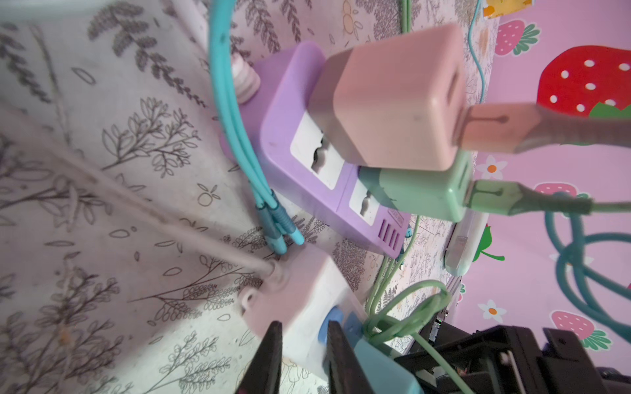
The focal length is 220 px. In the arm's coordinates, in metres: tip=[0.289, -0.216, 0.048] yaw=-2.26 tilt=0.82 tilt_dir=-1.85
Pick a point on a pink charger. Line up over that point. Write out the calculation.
Pink charger: pixel (400, 99)
Going straight down, the gripper lands at: (271, 309)
Gap right in the image ≈ 0.005 m
Gap up in the image ≈ 0.083 m
Image right, in the arm's axes = (cos(yaw), sin(yaw)) = (cos(-2.26), sin(-2.26)) = (-0.636, -0.772)
Image up, in the arm's axes = (-sin(yaw), cos(yaw)) = (0.772, -0.636)
Move = gap right × image right + gap up × image up = 0.005 × (-0.636, -0.772) + 0.083 × (0.772, -0.636) = (0.061, -0.057) m
New position = tip + move = (0.289, -0.216) + (0.061, -0.057) = (0.350, -0.273) m
Length of the move = √(0.061² + (-0.057)²) = 0.083 m
Lined up already (within 0.02 m)? 0.083 ≥ 0.02, so no
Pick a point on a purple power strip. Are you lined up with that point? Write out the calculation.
Purple power strip: pixel (293, 113)
Going straight down, the gripper lands at: (271, 309)
Gap right in the image ≈ -0.001 m
Gap up in the image ≈ 0.085 m
Image right, in the arm's axes = (cos(yaw), sin(yaw)) = (cos(-2.26), sin(-2.26)) = (-0.636, -0.772)
Image up, in the arm's axes = (-sin(yaw), cos(yaw)) = (0.772, -0.636)
Move = gap right × image right + gap up × image up = -0.001 × (-0.636, -0.772) + 0.085 × (0.772, -0.636) = (0.066, -0.053) m
New position = tip + move = (0.289, -0.216) + (0.066, -0.053) = (0.355, -0.269) m
Length of the move = √(0.066² + (-0.053)²) = 0.085 m
Lined up (within 0.02 m)? 0.085 ≥ 0.02, so no
